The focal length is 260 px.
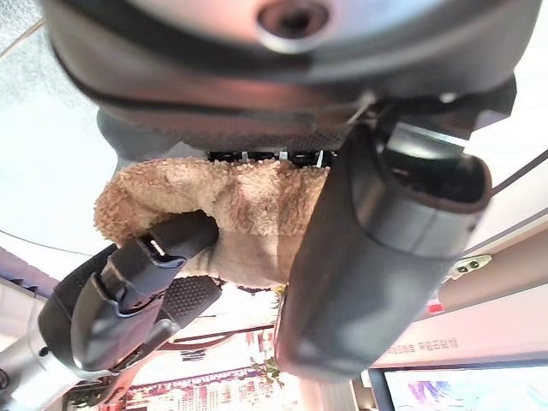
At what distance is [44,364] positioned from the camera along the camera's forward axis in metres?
0.177

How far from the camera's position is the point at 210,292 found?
0.736 ft

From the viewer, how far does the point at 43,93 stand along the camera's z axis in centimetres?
62.3

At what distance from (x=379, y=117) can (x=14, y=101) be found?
36.87 inches

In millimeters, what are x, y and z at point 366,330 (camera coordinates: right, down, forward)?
(22, 31, 72)

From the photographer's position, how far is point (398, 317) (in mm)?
68

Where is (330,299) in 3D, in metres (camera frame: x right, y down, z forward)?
(0.012, 0.023, 0.071)

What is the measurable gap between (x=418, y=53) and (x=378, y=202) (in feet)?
0.093

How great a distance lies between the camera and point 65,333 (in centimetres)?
18.3

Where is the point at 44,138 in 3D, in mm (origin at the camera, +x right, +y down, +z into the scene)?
(-692, -226, 728)

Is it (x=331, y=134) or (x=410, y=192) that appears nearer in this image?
(x=410, y=192)

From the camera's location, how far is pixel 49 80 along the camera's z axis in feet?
1.961

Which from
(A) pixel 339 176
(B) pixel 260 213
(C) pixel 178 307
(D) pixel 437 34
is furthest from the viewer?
(C) pixel 178 307

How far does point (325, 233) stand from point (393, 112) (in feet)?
0.107

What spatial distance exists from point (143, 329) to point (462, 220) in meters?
0.184

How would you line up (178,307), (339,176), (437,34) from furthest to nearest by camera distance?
(178,307) > (339,176) > (437,34)

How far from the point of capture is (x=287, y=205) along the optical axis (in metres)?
0.108

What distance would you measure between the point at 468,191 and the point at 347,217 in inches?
1.04

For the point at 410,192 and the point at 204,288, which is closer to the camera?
the point at 410,192

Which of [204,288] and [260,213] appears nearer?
[260,213]

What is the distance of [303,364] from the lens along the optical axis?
8.8cm

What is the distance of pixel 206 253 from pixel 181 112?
0.101 metres

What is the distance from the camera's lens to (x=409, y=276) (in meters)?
0.061
